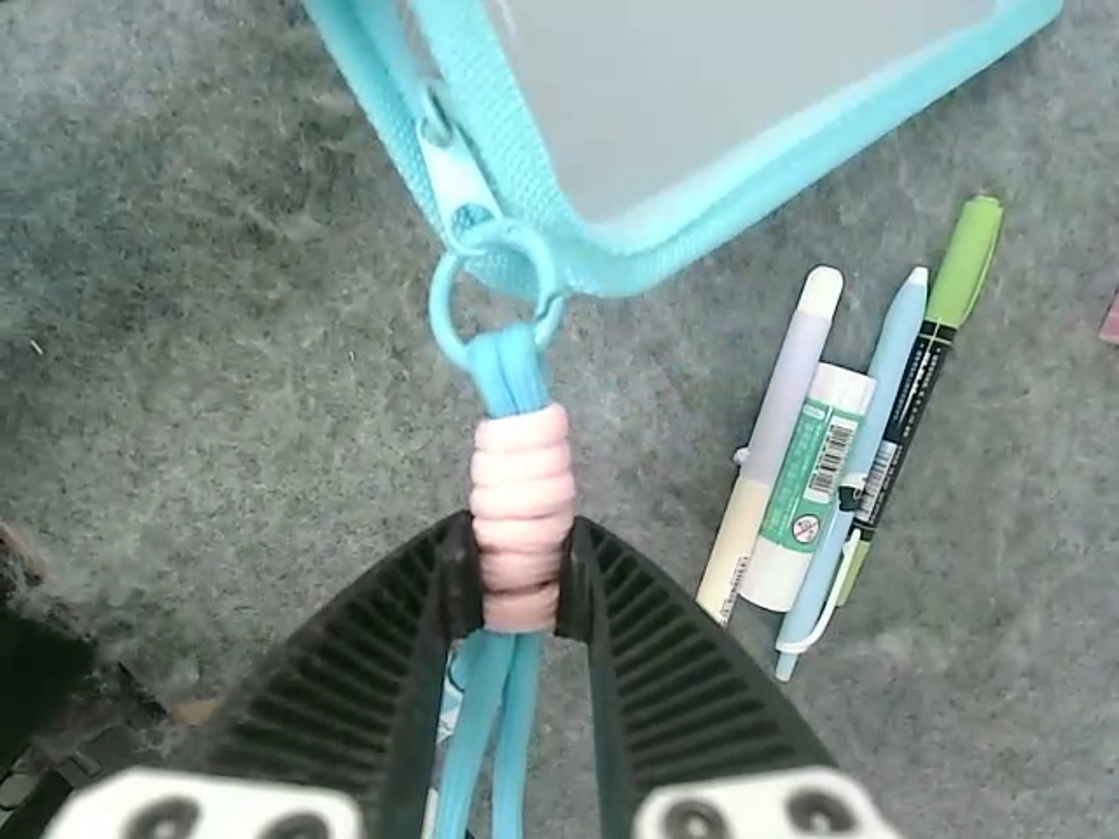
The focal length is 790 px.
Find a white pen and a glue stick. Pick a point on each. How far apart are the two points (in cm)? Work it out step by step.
White pen: at (728, 567), depth: about 25.9 cm
Glue stick: at (836, 402), depth: about 24.9 cm
Offset across the image: about 6.3 cm
Depth offset = 25.9 - 24.9 = 1.0 cm
Straight-line distance = sqrt(offset across the image^2 + depth offset^2) = sqrt(6.3^2 + 1.0^2) = 6.4 cm
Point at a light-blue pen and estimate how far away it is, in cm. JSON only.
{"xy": [806, 621], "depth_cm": 26.8}
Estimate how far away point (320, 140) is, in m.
0.23
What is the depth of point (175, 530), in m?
0.25
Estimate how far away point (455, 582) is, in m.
0.12
